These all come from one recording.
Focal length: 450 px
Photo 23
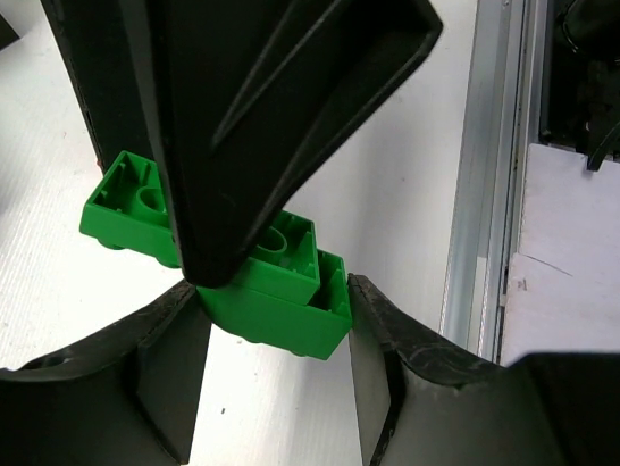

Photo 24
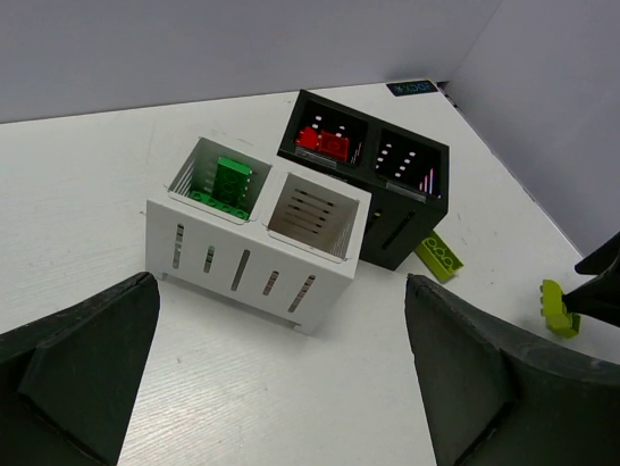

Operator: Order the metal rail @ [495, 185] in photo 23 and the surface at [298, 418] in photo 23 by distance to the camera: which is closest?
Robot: the surface at [298, 418] in photo 23
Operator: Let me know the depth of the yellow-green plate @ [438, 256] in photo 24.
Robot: 58.1 centimeters
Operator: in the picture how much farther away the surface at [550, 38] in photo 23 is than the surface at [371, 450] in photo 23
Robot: 27.6 centimeters
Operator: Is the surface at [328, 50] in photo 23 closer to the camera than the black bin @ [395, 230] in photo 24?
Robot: yes
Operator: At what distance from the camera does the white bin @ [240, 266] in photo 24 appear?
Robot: 41.3 centimeters
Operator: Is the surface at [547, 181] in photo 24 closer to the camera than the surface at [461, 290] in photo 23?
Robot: no
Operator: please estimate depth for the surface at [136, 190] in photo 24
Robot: 52.4 centimeters
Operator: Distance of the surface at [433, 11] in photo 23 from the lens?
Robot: 9.3 centimeters
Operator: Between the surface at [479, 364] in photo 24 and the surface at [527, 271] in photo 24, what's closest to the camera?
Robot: the surface at [479, 364] in photo 24
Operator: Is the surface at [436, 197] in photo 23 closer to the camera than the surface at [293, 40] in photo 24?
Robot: yes
